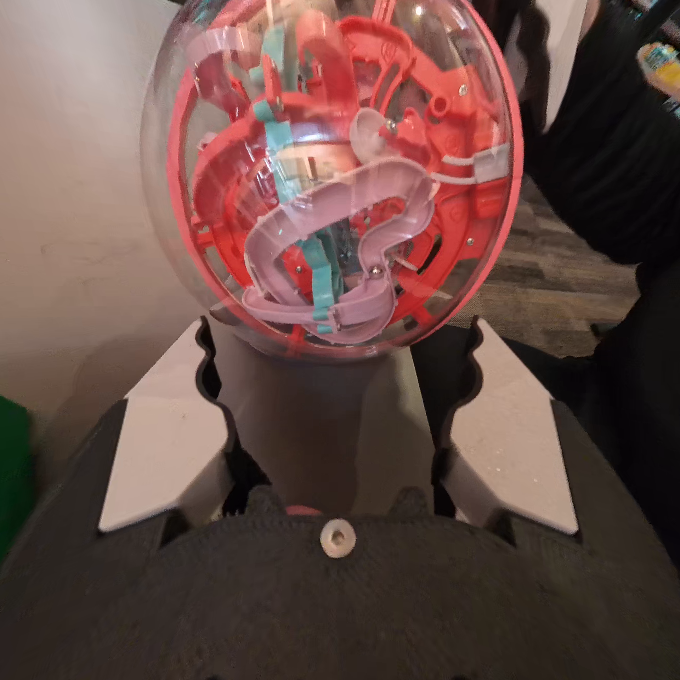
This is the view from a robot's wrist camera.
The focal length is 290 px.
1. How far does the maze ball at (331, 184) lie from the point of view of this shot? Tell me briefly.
Around 8.8 centimetres.
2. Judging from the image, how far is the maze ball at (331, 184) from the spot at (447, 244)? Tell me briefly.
Straight line: 5.4 centimetres.
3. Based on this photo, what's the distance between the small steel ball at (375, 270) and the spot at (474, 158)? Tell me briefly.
5.4 centimetres or so.
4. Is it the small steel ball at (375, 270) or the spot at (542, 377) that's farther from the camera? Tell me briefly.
The spot at (542, 377) is deeper.
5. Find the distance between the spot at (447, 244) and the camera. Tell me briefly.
It's roughly 11.5 centimetres from the lens.
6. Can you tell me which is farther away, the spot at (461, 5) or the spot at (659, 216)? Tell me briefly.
The spot at (659, 216) is further.
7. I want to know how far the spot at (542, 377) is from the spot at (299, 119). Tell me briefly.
Close to 38.1 centimetres.
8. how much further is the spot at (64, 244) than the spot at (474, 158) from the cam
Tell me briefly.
7.8 centimetres behind.
